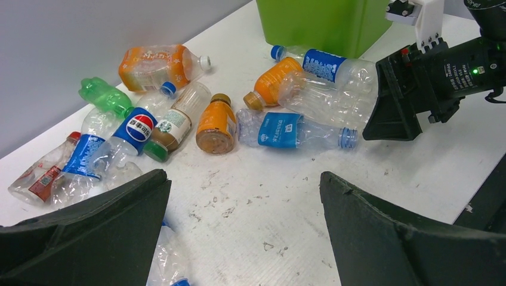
Query: left or right: which way does the Pepsi bottle at [130, 137] go to reach the orange bottle at [261, 98]?
Result: right
Query: To bring the Pepsi bottle at [130, 137] to the blue label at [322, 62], should the robot move it toward the left or the right side of the image?
Result: right
Query: With respect to the image's vertical axis, is the Pepsi bottle at [130, 137] displaced down or up from the blue label?
Result: down
